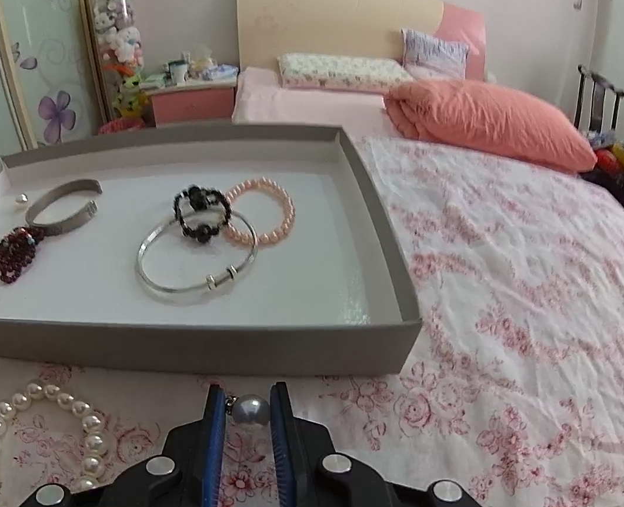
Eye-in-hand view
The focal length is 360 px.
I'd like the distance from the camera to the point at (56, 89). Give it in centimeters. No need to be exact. about 132 cm
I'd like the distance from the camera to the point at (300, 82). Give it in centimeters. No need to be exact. about 154 cm
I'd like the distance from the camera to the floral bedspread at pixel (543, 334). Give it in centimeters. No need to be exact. about 17 cm
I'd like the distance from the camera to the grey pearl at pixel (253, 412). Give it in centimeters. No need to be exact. about 11 cm
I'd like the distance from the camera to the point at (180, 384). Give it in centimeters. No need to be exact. about 13 cm
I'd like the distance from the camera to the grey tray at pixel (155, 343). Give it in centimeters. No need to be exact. about 12 cm
